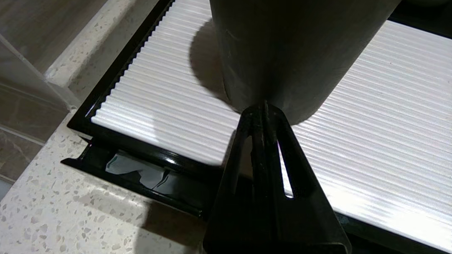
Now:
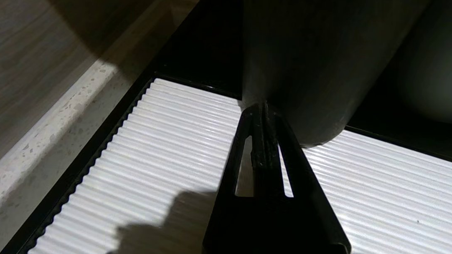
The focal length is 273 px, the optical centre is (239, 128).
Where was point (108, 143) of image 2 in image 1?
[167, 12]
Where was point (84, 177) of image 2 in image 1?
[153, 32]
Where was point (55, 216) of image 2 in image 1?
[137, 53]
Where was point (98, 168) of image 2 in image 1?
[161, 28]
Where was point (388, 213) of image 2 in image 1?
[372, 61]
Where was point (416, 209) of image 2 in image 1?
[393, 59]
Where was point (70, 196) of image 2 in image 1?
[145, 42]
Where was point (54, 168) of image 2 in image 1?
[116, 45]
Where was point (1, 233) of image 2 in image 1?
[86, 85]
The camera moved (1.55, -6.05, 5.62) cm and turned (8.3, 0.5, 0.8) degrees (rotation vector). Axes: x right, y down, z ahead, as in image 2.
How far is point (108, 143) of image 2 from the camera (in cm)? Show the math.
In image 1: (167, 12)
Lens distortion: small
Corrected for the turn = (167, 12) rotated by (-8.3, -0.5, -0.8) degrees = (167, 57)
Disparity in y = 57 - 143 = -86 px
Pixels from centre = 57 - 128 = -71 px
Depth = (focal length * move down - pixels from centre * move ahead) / disparity = (273 * (-6.05) - (-71) * 5.62) / (-86) = (-1651.65 - (-399.02)) / (-86) = -1252.63 / (-86) = 14.6 cm
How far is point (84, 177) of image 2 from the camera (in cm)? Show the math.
In image 1: (153, 32)
Lens distortion: small
Corrected for the turn = (153, 32) rotated by (-8.3, -0.5, -0.8) degrees = (153, 76)
Disparity in y = 76 - 177 = -101 px
Pixels from centre = 76 - 128 = -52 px
Depth = (focal length * move down - pixels from centre * move ahead) / disparity = (273 * (-6.05) - (-52) * 5.62) / (-101) = (-1651.65 - (-292.24)) / (-101) = -1359.41 / (-101) = 13.5 cm
